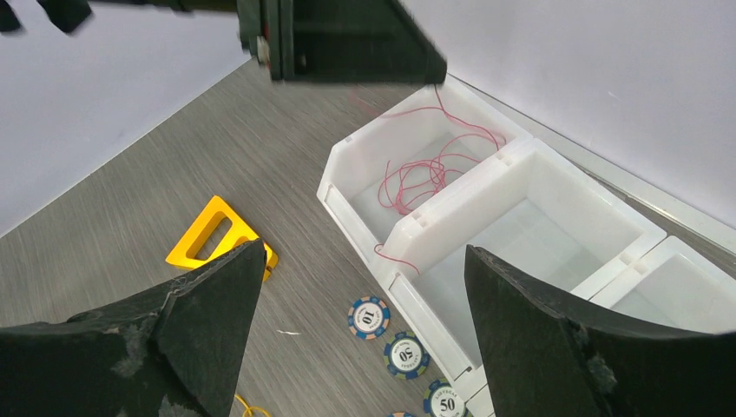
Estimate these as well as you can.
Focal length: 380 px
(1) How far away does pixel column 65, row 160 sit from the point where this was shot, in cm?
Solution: 60.6 centimetres
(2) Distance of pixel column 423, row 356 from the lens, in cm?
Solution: 32.5 centimetres
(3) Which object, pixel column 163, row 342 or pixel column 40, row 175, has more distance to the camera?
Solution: Pixel column 40, row 175
